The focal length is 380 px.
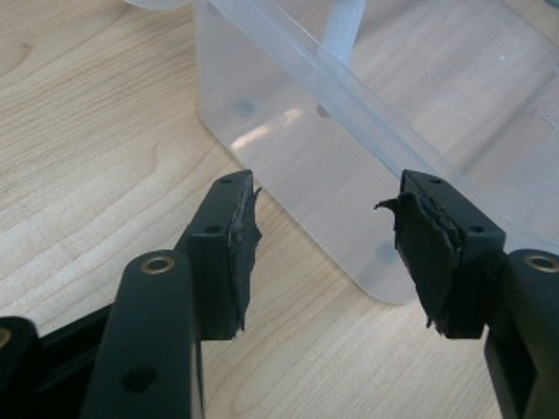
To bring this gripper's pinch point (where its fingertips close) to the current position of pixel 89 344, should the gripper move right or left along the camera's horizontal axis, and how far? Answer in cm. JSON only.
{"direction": "left", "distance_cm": 4.5}

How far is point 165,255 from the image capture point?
79 millimetres

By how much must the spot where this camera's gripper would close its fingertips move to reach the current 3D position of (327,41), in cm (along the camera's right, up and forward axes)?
(0.5, 4.9, 1.3)

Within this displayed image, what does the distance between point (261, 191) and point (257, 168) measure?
0.049ft

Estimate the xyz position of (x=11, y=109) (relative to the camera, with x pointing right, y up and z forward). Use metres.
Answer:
(-0.140, 0.053, 0.205)

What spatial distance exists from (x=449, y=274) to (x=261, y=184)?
145mm

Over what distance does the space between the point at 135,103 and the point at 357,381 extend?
0.625ft

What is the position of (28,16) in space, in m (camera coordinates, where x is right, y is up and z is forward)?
(-0.148, 0.114, 0.231)

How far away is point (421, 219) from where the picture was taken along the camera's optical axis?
8.8 centimetres

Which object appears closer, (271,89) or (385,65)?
(271,89)

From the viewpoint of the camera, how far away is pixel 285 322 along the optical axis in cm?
18.5

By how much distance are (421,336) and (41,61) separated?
0.259m

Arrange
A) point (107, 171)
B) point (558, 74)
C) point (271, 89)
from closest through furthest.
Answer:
point (271, 89)
point (107, 171)
point (558, 74)

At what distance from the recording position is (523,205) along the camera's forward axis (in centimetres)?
23.6

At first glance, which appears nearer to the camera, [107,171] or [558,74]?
[107,171]

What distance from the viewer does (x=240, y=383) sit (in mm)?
170

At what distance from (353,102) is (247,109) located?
0.075 m

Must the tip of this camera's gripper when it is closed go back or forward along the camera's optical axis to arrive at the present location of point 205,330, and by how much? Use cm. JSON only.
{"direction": "back", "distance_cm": 2.3}

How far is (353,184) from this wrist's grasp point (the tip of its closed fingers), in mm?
66

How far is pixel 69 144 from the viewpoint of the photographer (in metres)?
0.203

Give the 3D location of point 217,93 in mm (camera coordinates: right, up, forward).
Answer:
(-30, 58, 190)

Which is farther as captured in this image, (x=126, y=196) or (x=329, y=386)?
(x=126, y=196)

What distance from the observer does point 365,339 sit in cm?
18.9

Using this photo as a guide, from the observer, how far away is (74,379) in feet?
0.212

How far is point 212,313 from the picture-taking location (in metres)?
0.083

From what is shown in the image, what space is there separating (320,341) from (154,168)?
0.124 metres

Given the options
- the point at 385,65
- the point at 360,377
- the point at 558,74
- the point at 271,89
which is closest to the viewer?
the point at 271,89
